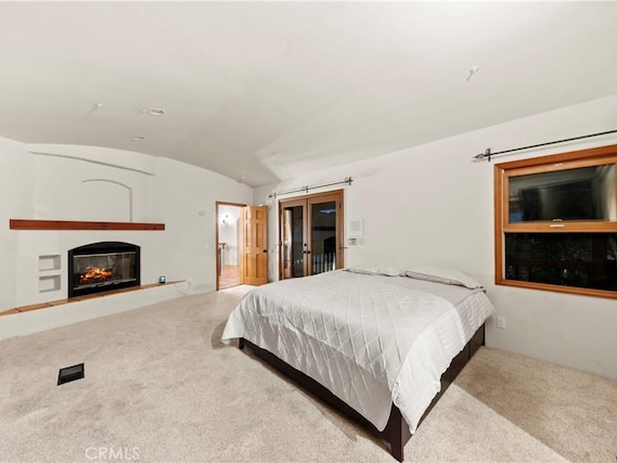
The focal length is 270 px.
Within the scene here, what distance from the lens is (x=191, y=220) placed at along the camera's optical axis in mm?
5602

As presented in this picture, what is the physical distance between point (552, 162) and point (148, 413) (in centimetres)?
417

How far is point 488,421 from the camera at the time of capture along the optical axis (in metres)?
1.79

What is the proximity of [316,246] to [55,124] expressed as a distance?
13.3ft

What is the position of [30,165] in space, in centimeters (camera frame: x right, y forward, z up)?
(-389, 388, 93)

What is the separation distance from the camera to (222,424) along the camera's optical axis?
5.94ft

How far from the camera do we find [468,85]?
2.25m

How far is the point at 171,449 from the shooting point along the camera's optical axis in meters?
1.62

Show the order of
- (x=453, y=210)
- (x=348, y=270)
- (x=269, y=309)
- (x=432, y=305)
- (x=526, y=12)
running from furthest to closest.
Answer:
1. (x=348, y=270)
2. (x=453, y=210)
3. (x=269, y=309)
4. (x=432, y=305)
5. (x=526, y=12)

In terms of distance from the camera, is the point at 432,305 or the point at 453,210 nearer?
the point at 432,305

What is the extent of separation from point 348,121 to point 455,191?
5.16 ft

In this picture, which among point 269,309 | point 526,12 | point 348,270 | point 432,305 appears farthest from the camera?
point 348,270

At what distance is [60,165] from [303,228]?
3.99 meters

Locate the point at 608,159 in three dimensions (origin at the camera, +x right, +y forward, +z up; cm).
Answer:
(273, 233, 65)

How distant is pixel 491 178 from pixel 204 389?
357 centimetres

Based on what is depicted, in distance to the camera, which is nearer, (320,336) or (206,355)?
(320,336)

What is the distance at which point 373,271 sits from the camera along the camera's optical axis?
11.7ft

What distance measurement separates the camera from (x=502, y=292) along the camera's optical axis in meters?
2.89

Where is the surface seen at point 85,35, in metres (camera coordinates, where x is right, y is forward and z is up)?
(-1.45, 1.79, 1.28)

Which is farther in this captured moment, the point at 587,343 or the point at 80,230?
the point at 80,230

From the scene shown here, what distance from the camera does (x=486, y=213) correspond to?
3.00 meters

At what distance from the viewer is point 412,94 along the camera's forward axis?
8.04ft

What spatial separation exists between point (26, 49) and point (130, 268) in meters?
3.79
